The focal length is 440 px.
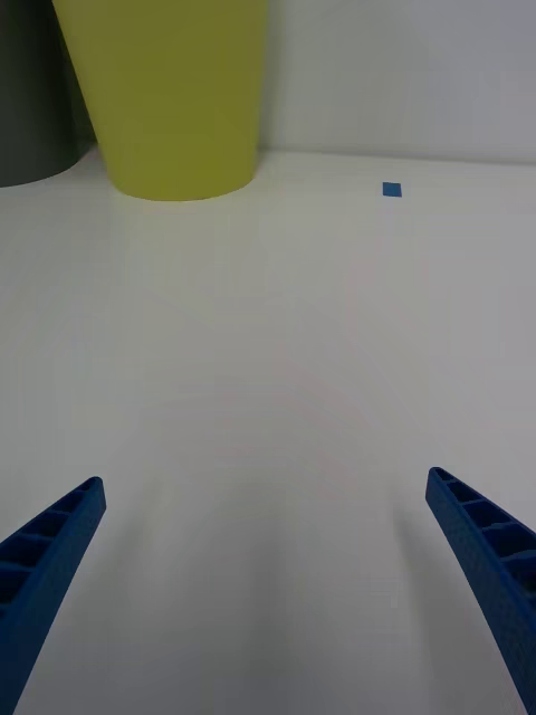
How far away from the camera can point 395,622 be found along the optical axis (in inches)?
6.11

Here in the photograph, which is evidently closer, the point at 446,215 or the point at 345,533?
the point at 345,533

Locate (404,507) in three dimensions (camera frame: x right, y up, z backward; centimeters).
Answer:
(6.1, -6.3, -18.9)

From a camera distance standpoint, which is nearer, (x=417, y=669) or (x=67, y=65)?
(x=417, y=669)

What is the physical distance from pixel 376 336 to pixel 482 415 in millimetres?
78

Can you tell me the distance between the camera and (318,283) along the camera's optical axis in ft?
1.055

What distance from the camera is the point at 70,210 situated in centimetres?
41.1

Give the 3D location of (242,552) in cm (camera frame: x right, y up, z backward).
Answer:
(-0.8, -7.6, -17.3)

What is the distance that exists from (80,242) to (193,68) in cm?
16.8

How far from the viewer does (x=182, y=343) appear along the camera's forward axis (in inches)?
10.56

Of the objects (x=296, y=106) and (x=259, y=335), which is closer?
(x=259, y=335)

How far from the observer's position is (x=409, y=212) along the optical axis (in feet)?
1.373

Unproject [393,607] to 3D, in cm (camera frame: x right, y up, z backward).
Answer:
(4.8, -9.0, -15.9)

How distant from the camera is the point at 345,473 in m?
0.201

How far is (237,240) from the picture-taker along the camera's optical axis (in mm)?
368

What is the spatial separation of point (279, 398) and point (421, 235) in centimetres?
23.5

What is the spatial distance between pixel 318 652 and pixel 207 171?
0.393 m

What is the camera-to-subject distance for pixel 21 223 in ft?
1.269

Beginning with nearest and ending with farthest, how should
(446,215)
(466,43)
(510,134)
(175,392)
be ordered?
(175,392)
(446,215)
(466,43)
(510,134)

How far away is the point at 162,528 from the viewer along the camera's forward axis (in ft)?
0.591

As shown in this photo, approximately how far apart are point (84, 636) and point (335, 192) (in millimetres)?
426

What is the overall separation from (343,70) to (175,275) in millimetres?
341

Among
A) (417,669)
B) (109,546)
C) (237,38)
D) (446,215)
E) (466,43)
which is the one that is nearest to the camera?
(417,669)
